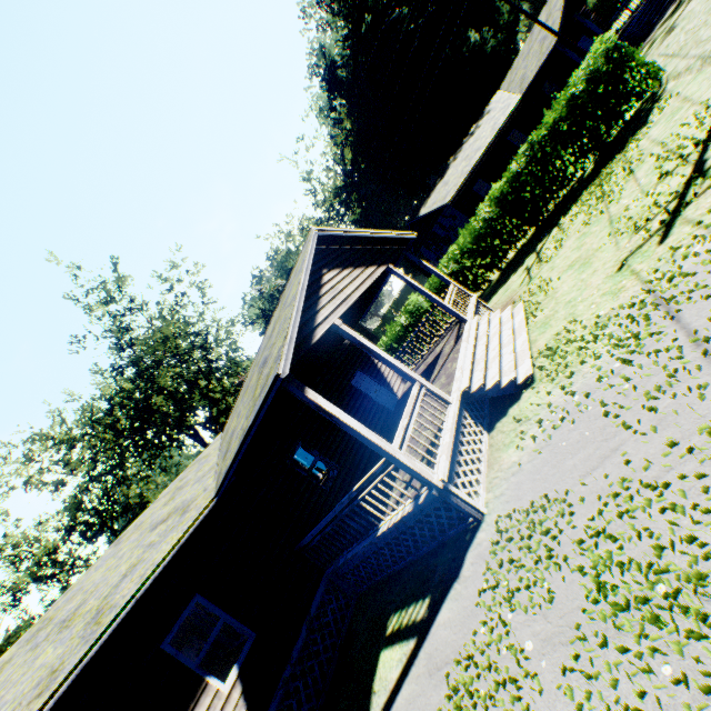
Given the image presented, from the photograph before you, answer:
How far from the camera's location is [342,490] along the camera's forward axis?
1129 cm

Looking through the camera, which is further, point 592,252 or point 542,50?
point 542,50

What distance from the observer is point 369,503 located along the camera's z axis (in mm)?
9867

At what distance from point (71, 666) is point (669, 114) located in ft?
61.5

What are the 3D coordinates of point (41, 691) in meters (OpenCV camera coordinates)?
(-4.81, 5.15, 5.45)

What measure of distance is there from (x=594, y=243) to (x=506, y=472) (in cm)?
696

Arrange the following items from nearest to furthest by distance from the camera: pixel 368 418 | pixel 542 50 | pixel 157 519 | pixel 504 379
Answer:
pixel 504 379 → pixel 157 519 → pixel 368 418 → pixel 542 50

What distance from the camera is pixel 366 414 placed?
14.2 meters

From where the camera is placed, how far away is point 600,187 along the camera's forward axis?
11.9 metres

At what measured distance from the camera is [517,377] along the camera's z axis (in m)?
8.41

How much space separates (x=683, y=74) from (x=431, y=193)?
2070cm

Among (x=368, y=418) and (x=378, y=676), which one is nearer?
(x=378, y=676)

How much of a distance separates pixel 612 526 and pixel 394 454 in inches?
128

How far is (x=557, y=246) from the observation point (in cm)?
1238

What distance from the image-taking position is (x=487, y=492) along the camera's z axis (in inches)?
271

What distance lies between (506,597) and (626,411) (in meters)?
3.05

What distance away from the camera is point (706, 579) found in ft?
10.0

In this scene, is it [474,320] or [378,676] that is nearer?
[378,676]

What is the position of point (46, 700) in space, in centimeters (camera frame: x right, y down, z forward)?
(-442, 493, 508)

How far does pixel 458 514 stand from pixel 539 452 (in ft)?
6.28

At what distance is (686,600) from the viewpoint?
10.2 feet

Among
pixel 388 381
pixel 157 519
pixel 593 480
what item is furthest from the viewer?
pixel 388 381

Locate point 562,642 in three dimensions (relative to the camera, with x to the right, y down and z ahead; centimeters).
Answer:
(223, 309, 383)
